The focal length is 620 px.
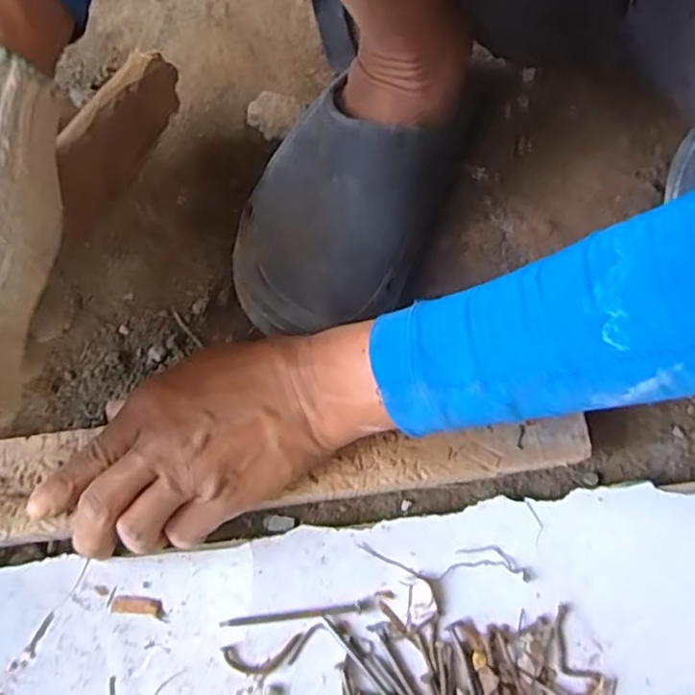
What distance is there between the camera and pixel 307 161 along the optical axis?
0.400 meters

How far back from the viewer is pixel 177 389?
310 mm

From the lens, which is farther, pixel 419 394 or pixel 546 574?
pixel 546 574

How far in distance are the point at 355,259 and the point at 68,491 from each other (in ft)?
0.674

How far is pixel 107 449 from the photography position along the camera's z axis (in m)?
0.324

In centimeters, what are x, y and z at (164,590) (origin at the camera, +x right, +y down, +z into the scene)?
(-10.1, 13.4, 34.3)

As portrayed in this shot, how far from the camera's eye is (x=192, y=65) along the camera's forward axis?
476 mm

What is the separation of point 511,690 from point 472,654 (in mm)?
25

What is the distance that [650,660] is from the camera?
33.5cm

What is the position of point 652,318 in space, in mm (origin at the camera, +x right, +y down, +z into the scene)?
(104, -10, 212)

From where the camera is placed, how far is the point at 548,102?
0.505 meters

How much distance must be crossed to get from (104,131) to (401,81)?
17.5 cm

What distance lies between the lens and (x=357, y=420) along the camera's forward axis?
301 millimetres

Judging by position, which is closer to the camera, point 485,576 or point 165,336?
point 485,576

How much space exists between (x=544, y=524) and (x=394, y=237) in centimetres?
19.5

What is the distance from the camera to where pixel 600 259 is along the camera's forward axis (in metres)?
0.231

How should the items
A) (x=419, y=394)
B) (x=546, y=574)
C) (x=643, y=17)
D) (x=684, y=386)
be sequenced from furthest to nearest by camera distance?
(x=546, y=574) → (x=643, y=17) → (x=419, y=394) → (x=684, y=386)

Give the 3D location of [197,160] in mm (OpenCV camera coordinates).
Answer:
(-109, -135, 450)

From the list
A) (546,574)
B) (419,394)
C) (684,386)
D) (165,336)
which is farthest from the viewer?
(165,336)

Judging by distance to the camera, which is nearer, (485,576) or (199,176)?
(485,576)

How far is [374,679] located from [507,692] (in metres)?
0.069

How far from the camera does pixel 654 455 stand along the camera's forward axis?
0.389 metres

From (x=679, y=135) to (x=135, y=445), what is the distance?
1.545 feet
